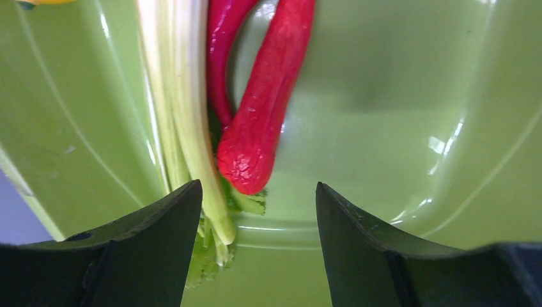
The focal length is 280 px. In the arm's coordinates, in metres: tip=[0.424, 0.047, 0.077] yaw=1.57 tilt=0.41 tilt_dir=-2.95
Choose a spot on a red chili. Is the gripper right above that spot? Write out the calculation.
Red chili: pixel (249, 141)
Going straight down, the gripper lands at: (264, 162)
Offset right in the image ≈ -0.009 m
Offset up in the image ≈ 0.015 m
Image right, in the arm's axes = (cos(yaw), sin(yaw)) = (cos(1.57), sin(1.57)) = (0.001, 1.000)
Image up, in the arm's axes = (-sin(yaw), cos(yaw)) = (-1.000, 0.001)
Move = offset right * image right + offset up * image up = -0.009 * (0.001, 1.000) + 0.015 * (-1.000, 0.001) = (-0.015, -0.009) m
Goal = tip + move = (0.424, 0.047) + (-0.015, -0.009) = (0.409, 0.038) m
Length of the move = sqrt((-0.015)^2 + (-0.009)^2) = 0.017 m
Lined up (within 0.02 m)? 0.017 < 0.02, so yes
